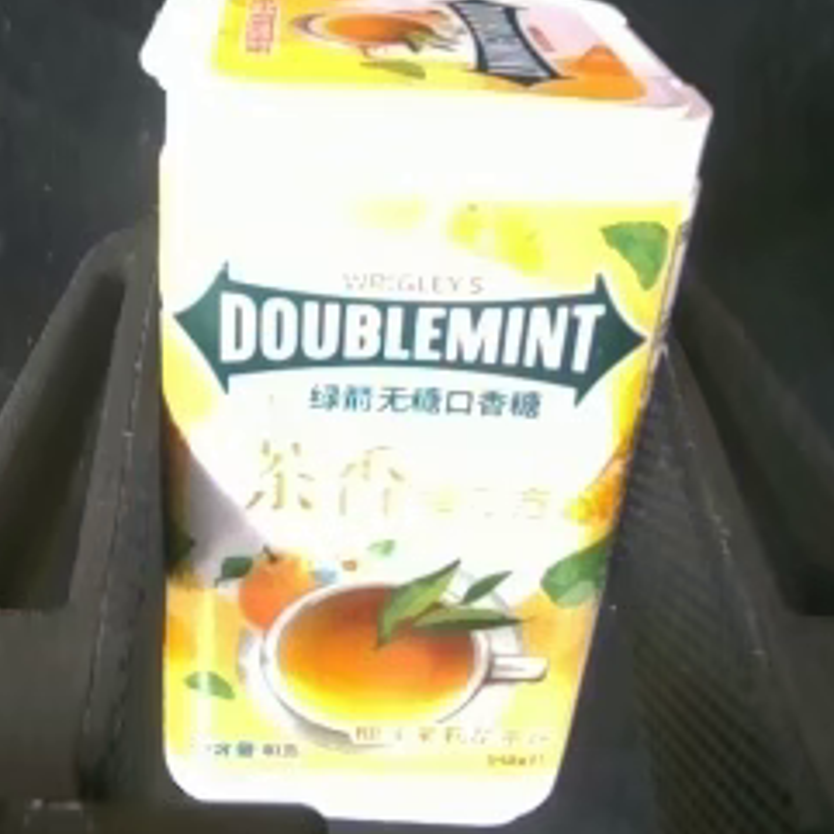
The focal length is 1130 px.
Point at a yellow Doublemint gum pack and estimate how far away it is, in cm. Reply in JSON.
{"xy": [434, 136], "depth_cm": 9.1}
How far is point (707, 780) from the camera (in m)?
0.094
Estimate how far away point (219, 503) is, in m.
0.107
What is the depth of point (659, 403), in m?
0.111
